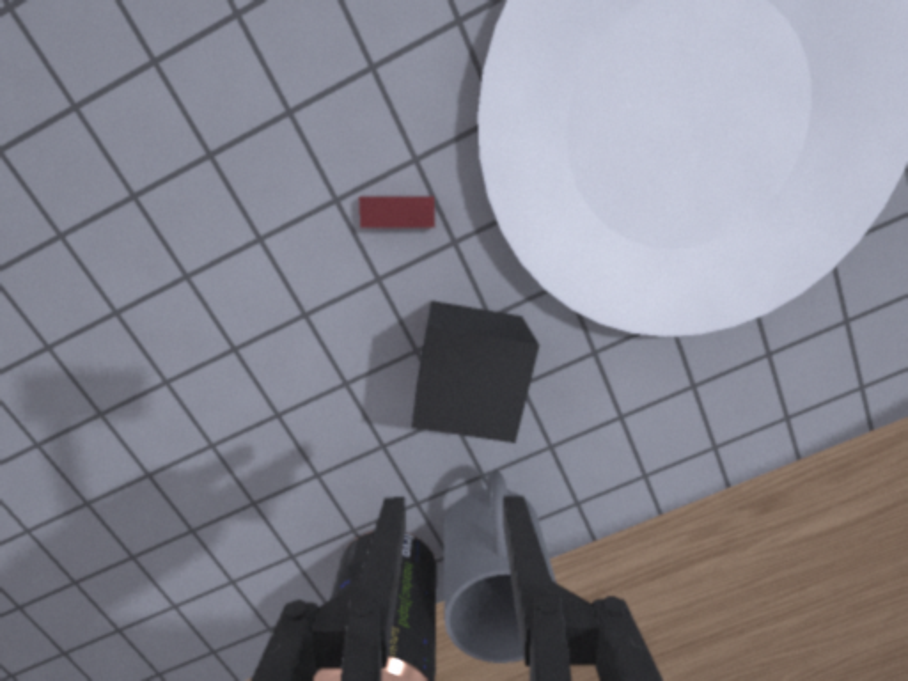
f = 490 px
Q1. The mug @ 479,557: how far in front of the fingers, along the direction the hand points (cm)?
A1. 11.1

Q2. Where do I need to move, side to side and up and down, to be pointing at the block @ 396,211 (cm)?
A2. 3.3 left, 8.5 up

Q3. Say how far the tool tip is from the can @ 410,609. Use cm.
A3. 18.6

Q4. Give the horizontal offset in the image from the fingertips to the plate @ 690,149. Use cm.
A4. 13.9 right

Q5. How far across, left or right, is the mug @ 479,557 from the jaws (cm)?
A5. 1.6 right

Q6. Determine the lateral and vertical displacement of the end effector required to align it with the block @ 474,373 in the gripper's frame. Use cm.
A6. 1.2 right, 0.2 up

